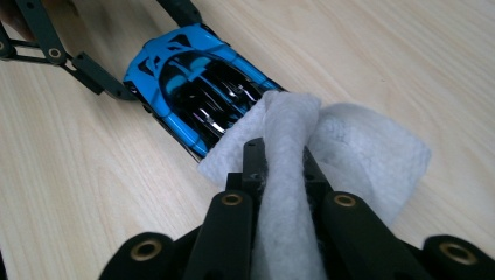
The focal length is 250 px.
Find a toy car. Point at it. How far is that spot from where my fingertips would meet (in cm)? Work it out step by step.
Where the fingertips would meet: pixel (267, 154), depth ≈ 11.2 cm
Toy car: pixel (196, 84), depth ≈ 14.7 cm
Forward = object depth − fingertip depth = 14.7 − 11.2 = 3.5 cm
Right of the fingertips ≈ -3.8 cm
Down from the fingertips ≈ -3.9 cm
Total distance = √(forward² + right² + down²) = √(3.5² + (-3.8)² + (-3.9)²) = 6.5 cm
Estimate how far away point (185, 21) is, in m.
0.183
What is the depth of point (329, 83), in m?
0.172
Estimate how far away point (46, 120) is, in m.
0.177
